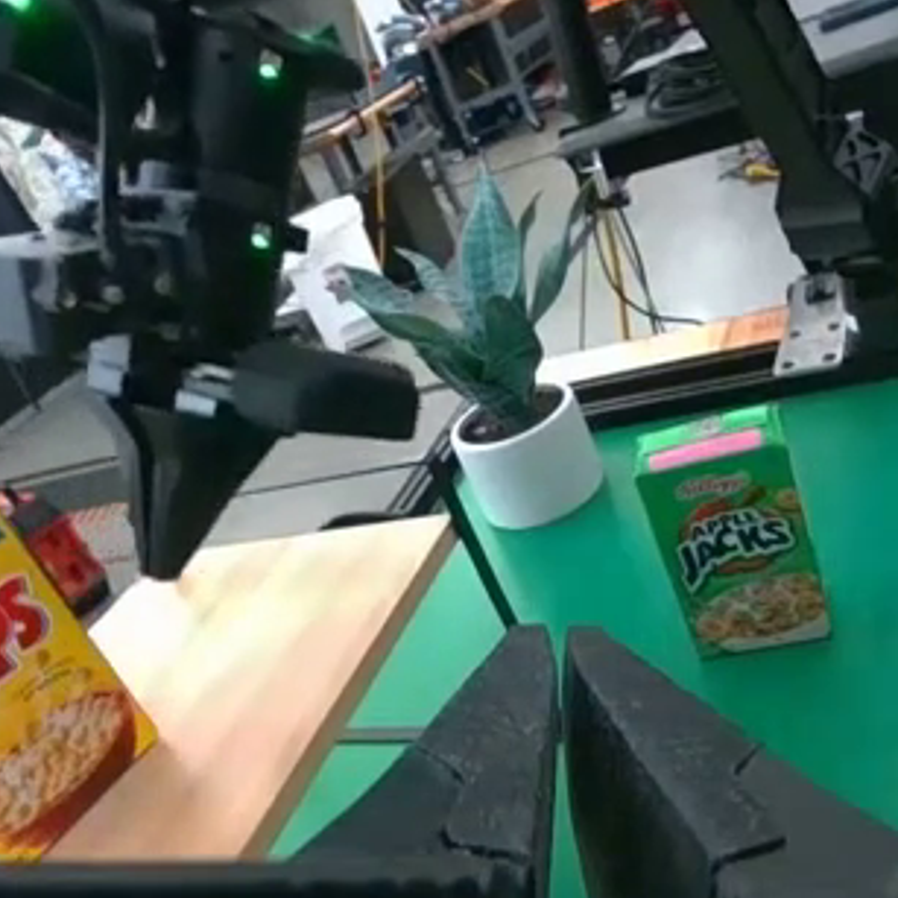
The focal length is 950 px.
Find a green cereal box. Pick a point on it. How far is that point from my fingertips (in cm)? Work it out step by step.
Where the fingertips would meet: pixel (558, 667), depth ~ 11.0 cm
Green cereal box: pixel (718, 489), depth ~ 45.9 cm
Ahead = object depth - fingertip depth = 45.9 - 11.0 = 34.9 cm
Right of the fingertips ~ 11.0 cm
Down from the fingertips ~ -2.5 cm
Distance = sqrt(ahead**2 + right**2 + down**2) = sqrt(34.9**2 + 11.0**2 + (-2.5)**2) = 36.7 cm
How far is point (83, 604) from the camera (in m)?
3.141
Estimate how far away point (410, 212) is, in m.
5.034
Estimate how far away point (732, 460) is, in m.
0.450
